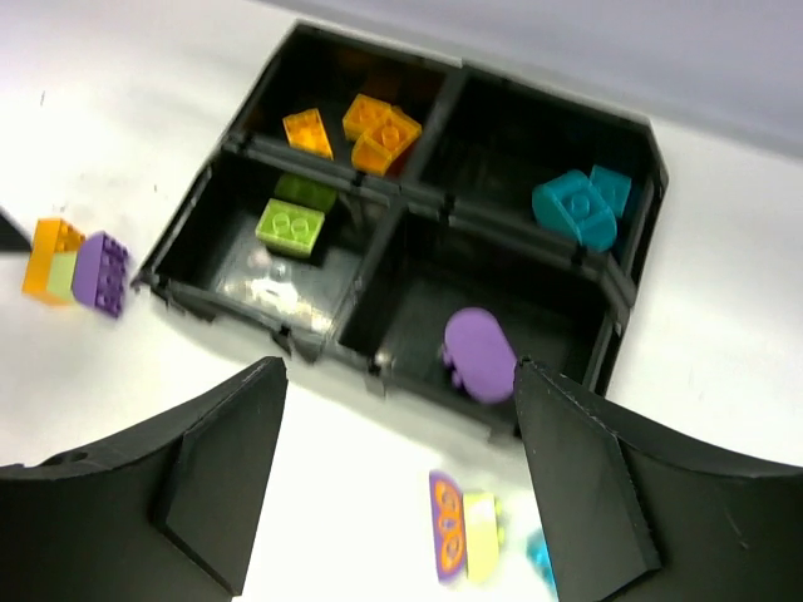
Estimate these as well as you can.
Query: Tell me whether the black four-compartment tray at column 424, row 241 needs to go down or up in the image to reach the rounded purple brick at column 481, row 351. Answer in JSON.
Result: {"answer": "down"}
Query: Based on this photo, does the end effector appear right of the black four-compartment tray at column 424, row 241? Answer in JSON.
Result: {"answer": false}
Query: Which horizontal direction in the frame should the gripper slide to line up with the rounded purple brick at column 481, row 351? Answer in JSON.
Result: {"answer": "right"}
